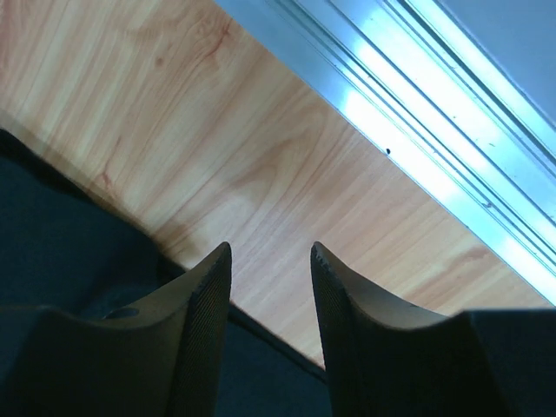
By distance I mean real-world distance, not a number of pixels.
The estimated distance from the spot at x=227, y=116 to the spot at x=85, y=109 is 69 millimetres.
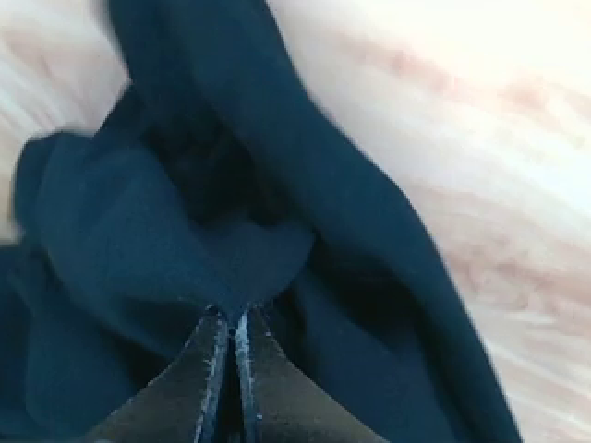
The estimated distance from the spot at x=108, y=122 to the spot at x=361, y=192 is 121 millimetres.
